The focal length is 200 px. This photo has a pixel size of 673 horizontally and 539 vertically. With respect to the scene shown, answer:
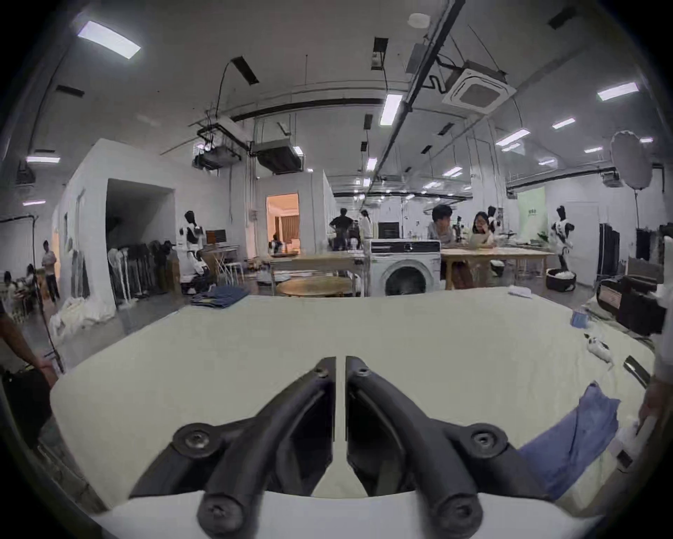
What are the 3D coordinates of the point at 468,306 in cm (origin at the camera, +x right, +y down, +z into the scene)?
(59.9, 16.8, 77.8)

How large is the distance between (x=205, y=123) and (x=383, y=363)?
231.59 inches

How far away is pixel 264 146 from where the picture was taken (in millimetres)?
4473

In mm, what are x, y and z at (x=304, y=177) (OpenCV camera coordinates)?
(-1057, -3044, 6088)

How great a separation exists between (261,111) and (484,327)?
4.725 meters

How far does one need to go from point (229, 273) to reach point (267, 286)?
1114 millimetres

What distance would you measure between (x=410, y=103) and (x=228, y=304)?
4.565 m

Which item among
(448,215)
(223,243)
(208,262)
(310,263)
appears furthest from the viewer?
(223,243)

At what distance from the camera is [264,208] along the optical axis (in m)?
6.263

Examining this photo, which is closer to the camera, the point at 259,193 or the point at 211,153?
the point at 211,153

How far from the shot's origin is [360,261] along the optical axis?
5.558 ft

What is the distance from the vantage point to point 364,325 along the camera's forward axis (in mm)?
702

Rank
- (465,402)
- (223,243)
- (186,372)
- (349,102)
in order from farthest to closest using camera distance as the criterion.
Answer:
(223,243)
(349,102)
(186,372)
(465,402)

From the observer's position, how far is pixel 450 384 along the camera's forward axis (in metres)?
0.345

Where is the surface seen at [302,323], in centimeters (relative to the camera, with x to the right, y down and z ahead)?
(-12.9, 20.0, 73.1)

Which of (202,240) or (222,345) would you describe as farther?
(202,240)

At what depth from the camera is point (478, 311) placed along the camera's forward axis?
2.314 ft

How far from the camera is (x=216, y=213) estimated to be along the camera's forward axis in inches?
203.42

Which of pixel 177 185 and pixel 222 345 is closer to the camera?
pixel 222 345

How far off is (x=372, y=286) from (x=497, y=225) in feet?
12.293

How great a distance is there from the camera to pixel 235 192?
214.74 inches

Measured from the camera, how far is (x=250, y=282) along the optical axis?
13.478 feet

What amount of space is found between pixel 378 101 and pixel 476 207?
4920 mm
